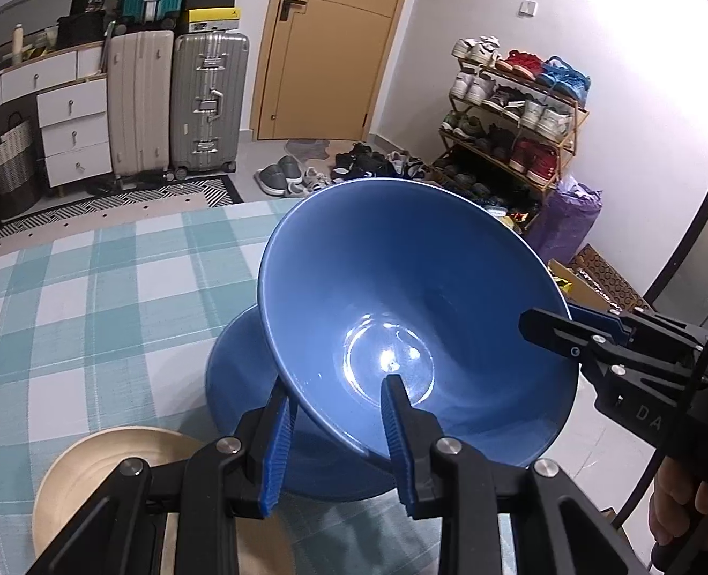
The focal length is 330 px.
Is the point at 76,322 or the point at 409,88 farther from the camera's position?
the point at 409,88

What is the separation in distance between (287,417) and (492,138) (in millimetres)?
1674

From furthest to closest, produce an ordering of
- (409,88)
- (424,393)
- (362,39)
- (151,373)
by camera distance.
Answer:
(409,88) → (362,39) → (151,373) → (424,393)

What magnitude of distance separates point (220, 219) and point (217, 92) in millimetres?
1137

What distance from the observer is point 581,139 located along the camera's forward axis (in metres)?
1.155

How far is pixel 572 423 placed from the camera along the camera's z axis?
89.7 centimetres

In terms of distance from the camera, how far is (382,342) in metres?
0.198

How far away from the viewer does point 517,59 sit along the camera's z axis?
3.645 feet

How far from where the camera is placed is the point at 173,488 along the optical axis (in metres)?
0.059

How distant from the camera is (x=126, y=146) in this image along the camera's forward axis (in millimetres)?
1134

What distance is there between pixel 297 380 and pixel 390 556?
21.5cm

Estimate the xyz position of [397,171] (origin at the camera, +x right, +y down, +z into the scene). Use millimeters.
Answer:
(261, -691, 1860)

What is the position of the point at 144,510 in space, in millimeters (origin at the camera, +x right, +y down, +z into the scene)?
(-48, 52, 52)

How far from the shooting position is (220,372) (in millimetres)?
197

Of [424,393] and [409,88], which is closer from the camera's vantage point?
[424,393]

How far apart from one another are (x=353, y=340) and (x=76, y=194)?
171.9 cm

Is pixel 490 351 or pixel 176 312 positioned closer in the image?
pixel 490 351

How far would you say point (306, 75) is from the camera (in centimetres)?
182.0

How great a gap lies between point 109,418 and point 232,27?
1.661 m

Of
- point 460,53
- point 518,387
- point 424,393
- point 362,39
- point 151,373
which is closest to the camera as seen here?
point 518,387

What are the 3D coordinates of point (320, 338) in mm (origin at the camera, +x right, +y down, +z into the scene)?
(-17, 26, 164)

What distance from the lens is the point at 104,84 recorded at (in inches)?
34.38

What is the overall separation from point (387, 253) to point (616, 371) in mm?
145
